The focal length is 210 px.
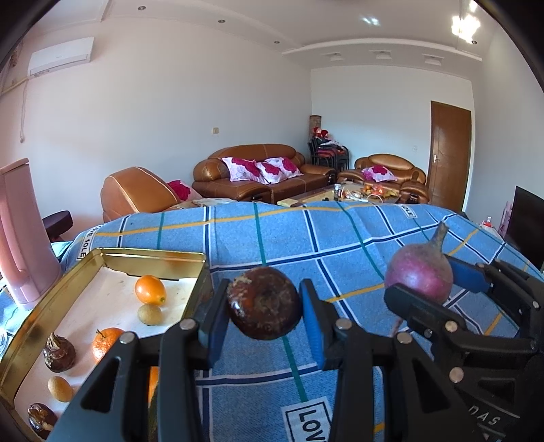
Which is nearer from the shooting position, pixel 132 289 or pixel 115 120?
pixel 132 289

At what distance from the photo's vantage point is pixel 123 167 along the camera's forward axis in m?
1.817

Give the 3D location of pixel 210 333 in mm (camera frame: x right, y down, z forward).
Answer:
(-22, 40, 73)

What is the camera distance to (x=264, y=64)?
2.686 metres

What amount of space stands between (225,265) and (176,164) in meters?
2.452

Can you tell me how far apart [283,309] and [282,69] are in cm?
423.8

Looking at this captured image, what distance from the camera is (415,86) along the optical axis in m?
2.389

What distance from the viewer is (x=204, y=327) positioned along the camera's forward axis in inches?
2.95

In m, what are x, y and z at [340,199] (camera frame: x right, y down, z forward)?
(0.627, -0.282, 1.664)

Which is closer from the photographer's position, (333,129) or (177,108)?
(177,108)

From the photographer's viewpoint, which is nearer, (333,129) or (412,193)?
(412,193)

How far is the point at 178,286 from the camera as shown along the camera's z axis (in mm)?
246

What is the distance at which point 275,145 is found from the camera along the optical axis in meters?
3.173

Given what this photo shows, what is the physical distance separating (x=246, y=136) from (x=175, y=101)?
125.0cm

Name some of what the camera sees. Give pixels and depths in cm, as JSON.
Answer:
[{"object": "blue checked cloth", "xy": [340, 244], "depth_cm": 30.2}, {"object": "purple fruit", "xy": [419, 273], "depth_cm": 9.2}, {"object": "orange fruit", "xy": [150, 289], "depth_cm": 19.8}, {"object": "dark brown round fruit", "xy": [265, 304], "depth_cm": 9.7}, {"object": "tangerine", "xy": [106, 341], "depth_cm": 11.6}, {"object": "gold tin tray", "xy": [153, 254], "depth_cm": 24.0}]

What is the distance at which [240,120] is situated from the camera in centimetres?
278.2

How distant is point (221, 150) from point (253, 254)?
270.3cm

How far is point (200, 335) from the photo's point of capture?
0.237 ft
